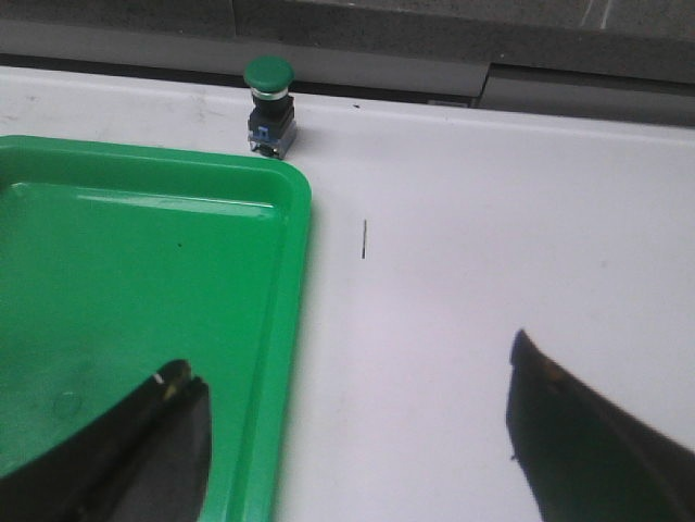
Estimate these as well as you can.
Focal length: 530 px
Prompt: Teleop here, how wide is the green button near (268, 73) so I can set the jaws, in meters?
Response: It's about 0.036 meters across.

